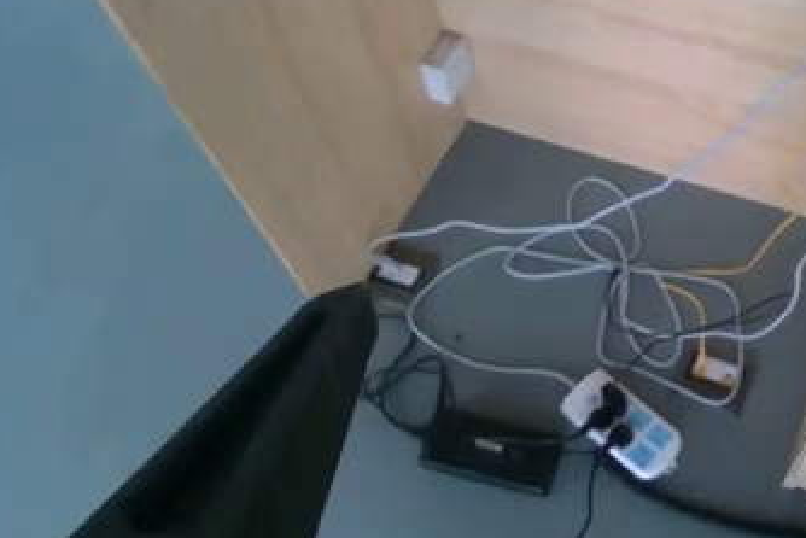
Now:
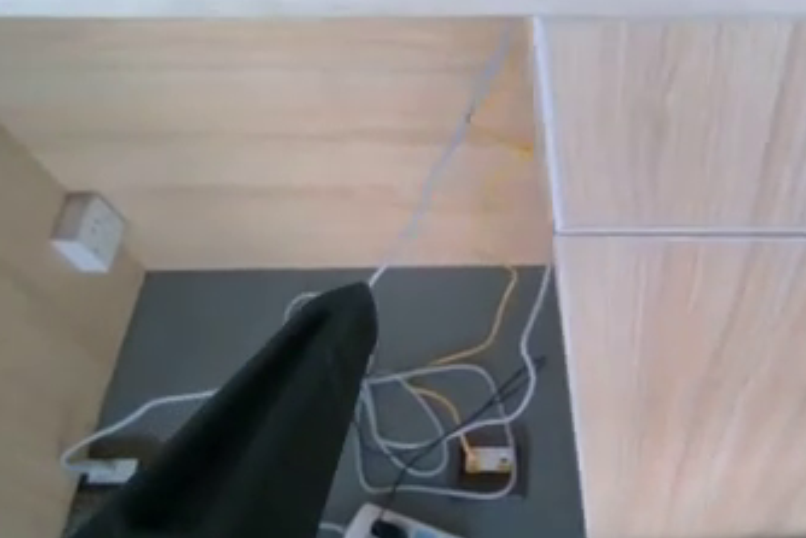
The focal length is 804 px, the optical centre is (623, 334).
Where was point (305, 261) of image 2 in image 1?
[602, 150]
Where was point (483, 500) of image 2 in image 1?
[701, 403]
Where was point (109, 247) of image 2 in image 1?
[458, 85]
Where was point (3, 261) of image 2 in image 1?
[388, 66]
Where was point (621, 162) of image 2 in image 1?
out of view
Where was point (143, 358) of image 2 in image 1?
[447, 189]
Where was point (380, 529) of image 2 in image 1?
[609, 391]
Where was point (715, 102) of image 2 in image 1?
out of view
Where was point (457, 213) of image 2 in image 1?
[758, 141]
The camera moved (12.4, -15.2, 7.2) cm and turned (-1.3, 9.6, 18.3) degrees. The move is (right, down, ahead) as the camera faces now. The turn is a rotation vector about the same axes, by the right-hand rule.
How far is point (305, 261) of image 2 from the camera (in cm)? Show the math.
Match in image 1: (602, 150)
Lens distortion: small
With the camera's turn undone = (602, 150) rotated by (1.3, -9.6, -18.3) degrees = (405, 164)
Shift in x = 405 - 305 = 100 px
Pixels from centre = 405 - 623 = -218 px
Depth = (focal length * move right - pixels from centre * move ahead) / shift = (804 * 12.4 - (-218) * 7.2) / 100 = (9969.6 - (-1569.6)) / 100 = 11539.2 / 100 = 115.4 cm
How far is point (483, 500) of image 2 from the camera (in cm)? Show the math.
Match in image 1: (701, 403)
Lens distortion: small
With the camera's turn undone = (701, 403) rotated by (1.3, -9.6, -18.3) degrees = (583, 378)
Shift in y = 378 - 500 = -122 px
Pixels from centre = 378 - 334 = 44 px
Depth = (focal length * move down - pixels from centre * move ahead) / shift = (804 * (-15.2) - 44 * 7.2) / (-122) = (-12220.8 - 316.8) / (-122) = -12537.6 / (-122) = 102.8 cm
